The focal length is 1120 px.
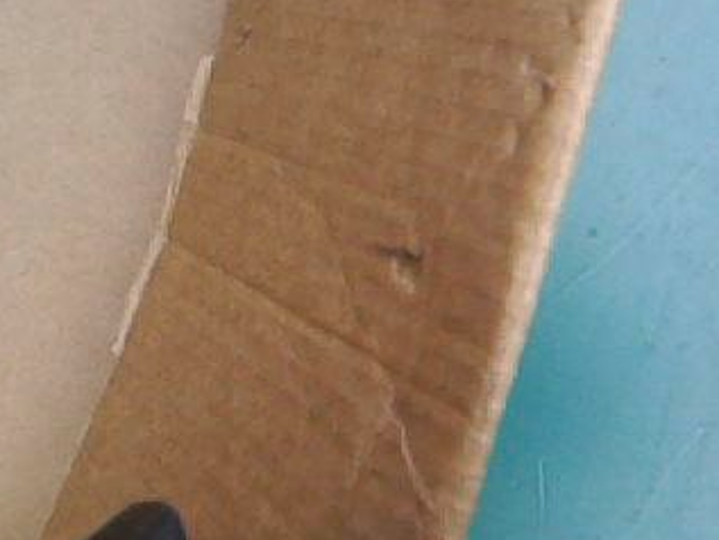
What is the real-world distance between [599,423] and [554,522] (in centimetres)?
2.3

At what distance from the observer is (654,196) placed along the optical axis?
22.9cm

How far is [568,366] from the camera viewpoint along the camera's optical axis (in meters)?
0.232

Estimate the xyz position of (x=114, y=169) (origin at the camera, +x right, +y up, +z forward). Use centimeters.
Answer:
(-5.0, 2.1, 23.6)

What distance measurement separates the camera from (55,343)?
0.780ft

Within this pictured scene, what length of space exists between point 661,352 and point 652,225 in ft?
0.088

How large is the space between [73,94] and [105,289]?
0.040 m

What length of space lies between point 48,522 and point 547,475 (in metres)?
0.104

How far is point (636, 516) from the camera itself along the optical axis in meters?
0.232

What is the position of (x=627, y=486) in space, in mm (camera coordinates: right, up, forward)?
(56, -46, 232)

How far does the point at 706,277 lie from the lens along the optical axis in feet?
0.751

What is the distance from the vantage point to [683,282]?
0.753 ft

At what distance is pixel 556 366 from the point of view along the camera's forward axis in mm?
232

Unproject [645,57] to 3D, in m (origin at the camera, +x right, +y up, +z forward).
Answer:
(0.059, 0.044, 0.229)

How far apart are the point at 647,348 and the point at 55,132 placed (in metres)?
0.130

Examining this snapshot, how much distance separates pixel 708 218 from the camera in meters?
0.229

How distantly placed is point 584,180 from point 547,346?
3.5cm

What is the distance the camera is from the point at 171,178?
23.5cm
